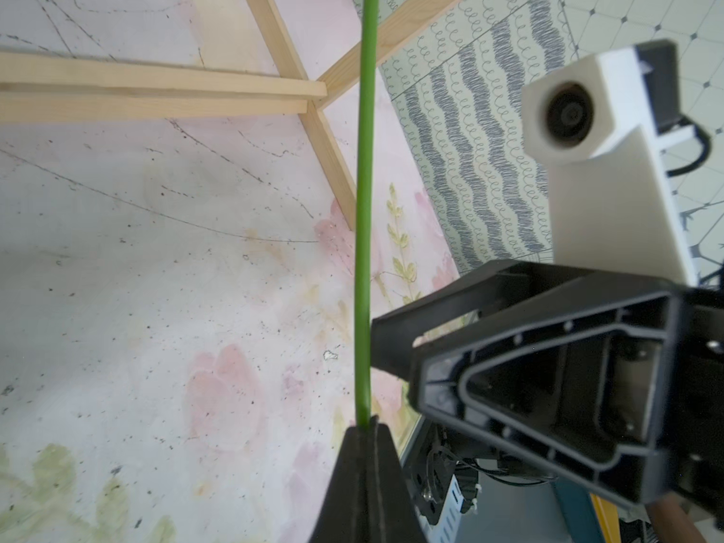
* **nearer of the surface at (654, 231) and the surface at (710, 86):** The surface at (654, 231)
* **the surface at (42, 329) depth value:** 16.2 cm
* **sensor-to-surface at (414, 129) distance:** 62.0 cm
